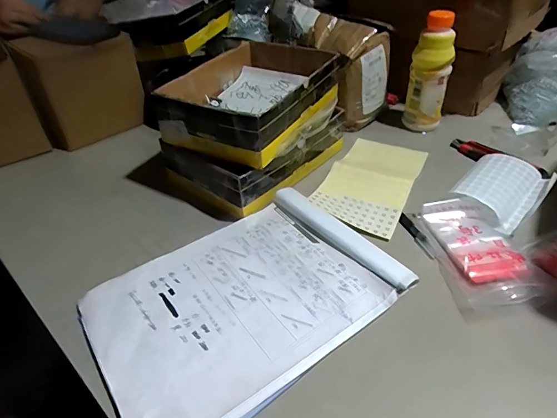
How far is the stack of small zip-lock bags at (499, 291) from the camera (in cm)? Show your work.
Endpoints: (451, 198), (517, 312)
Real size ≈ 16.1 cm
Apparent size = sqrt((517 - 451)^2 + (312 - 198)^2) = 132 px
Focal length ≈ 390 px
Depth = focal length * real size / apparent size = 390 * 16.1 / 132 = 47.6 cm
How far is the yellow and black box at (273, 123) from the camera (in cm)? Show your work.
Endpoints: (151, 96), (336, 96)
Real size ≈ 28.6 cm
Apparent size = 336 - 151 = 185 px
Depth = focal length * real size / apparent size = 390 * 28.6 / 185 = 60.3 cm
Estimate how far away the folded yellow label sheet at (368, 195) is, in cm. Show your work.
Endpoints: (391, 144), (353, 227)
Real size ≈ 14.1 cm
Apparent size = sqrt((391 - 353)^2 + (227 - 144)^2) = 91 px
Depth = focal length * real size / apparent size = 390 * 14.1 / 91 = 60.4 cm
